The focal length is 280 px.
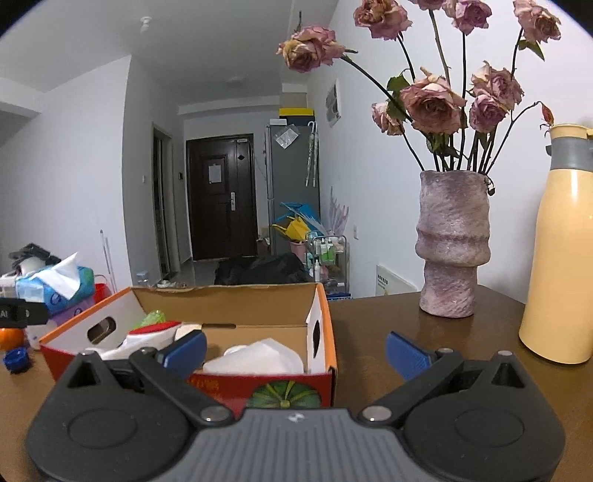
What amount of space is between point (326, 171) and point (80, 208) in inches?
99.88

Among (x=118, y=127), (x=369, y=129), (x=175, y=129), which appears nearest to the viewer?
(x=369, y=129)

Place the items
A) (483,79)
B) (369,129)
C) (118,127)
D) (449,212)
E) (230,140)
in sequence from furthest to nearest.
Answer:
(230,140)
(118,127)
(369,129)
(449,212)
(483,79)

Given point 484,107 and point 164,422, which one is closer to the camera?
point 164,422

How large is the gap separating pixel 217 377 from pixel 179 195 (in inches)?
173.65

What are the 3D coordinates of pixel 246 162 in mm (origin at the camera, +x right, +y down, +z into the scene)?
(-868, -1773, 4375)

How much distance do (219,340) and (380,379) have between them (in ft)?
0.761

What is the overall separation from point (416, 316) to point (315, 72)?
10.041 ft

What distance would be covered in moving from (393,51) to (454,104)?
3.533ft

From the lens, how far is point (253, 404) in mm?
197

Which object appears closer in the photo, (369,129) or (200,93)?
(369,129)

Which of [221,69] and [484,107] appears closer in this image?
[484,107]

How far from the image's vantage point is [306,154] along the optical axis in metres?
2.804

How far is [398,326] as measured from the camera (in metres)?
0.408

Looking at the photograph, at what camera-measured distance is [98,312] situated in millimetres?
321

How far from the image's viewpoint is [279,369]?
244mm

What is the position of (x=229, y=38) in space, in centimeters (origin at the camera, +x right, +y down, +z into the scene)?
(-69.5, -234.1, 202.5)

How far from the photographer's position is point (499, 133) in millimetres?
489

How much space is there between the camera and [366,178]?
150.9 cm

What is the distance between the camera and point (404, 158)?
3.420ft

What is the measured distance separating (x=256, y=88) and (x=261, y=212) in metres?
2.085

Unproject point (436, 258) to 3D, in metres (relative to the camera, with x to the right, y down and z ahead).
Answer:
(0.221, -0.014, 0.399)

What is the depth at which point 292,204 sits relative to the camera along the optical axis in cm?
266.5
